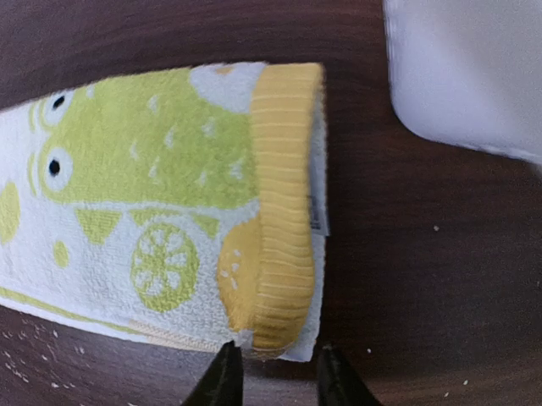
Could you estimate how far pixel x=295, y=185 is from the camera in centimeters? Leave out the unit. 8.3
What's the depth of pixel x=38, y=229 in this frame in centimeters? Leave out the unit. 11.9
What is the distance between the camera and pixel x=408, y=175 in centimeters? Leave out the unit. 11.0
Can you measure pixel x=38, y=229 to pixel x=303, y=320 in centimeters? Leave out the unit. 14.3
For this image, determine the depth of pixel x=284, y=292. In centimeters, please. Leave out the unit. 9.0
